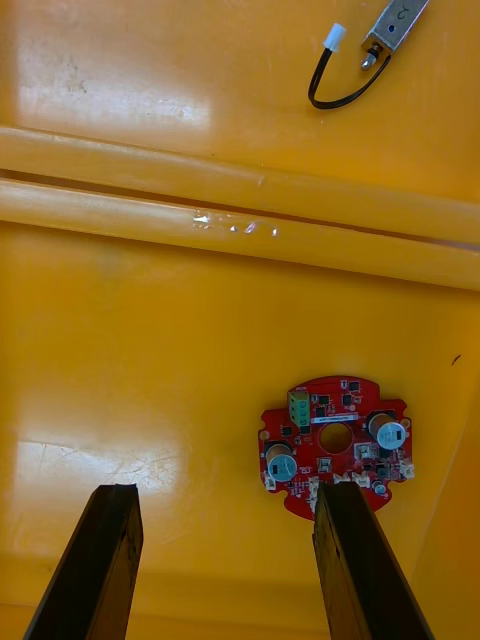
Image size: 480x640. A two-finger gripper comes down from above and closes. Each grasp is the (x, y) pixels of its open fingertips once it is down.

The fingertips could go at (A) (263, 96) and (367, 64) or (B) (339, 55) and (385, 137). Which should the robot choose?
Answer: A

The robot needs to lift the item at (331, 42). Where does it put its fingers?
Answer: [[278, 94], [353, 71]]

